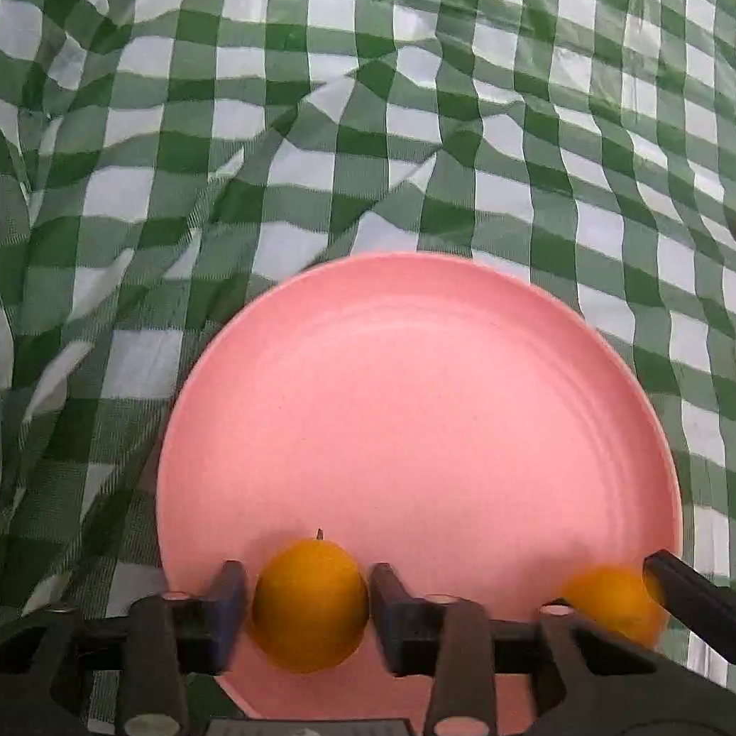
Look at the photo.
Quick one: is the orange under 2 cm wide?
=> No.
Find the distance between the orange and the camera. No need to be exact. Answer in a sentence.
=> From the viewpoint of this photo, the orange is 13 cm away.
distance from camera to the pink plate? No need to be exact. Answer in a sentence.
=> The pink plate has a depth from the camera of 20 cm.
